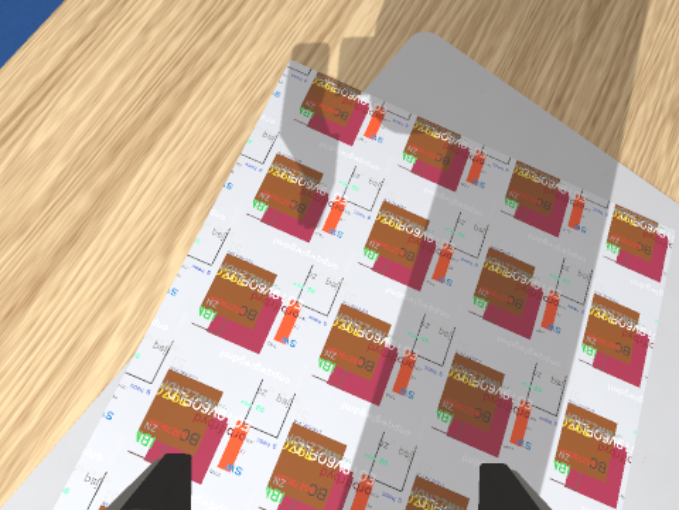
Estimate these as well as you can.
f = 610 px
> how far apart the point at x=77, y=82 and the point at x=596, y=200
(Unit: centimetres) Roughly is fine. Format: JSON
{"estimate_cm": 25}
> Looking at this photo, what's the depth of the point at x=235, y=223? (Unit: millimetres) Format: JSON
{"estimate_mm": 269}
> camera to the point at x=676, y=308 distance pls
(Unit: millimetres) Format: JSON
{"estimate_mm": 295}
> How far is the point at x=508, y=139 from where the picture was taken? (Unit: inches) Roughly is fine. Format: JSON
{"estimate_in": 12}
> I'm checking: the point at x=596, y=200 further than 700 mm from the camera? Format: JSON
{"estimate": false}
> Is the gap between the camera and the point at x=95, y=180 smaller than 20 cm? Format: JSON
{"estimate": false}
